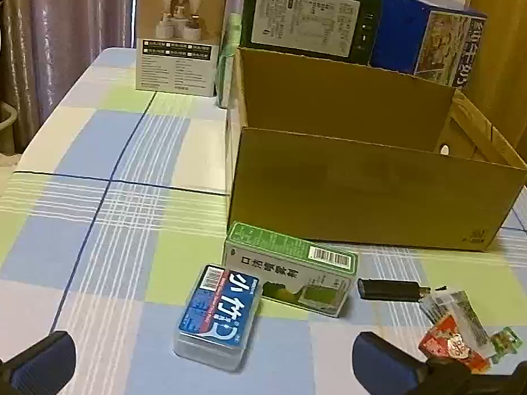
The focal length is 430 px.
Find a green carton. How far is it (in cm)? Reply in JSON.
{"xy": [292, 267], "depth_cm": 35.1}
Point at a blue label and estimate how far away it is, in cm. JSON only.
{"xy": [218, 318], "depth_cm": 32.3}
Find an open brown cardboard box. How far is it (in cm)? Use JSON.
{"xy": [374, 195], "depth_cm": 40.3}
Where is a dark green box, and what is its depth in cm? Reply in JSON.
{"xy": [309, 13], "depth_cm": 54.5}
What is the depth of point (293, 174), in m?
0.388
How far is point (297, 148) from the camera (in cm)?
36.9
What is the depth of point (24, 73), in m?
1.560
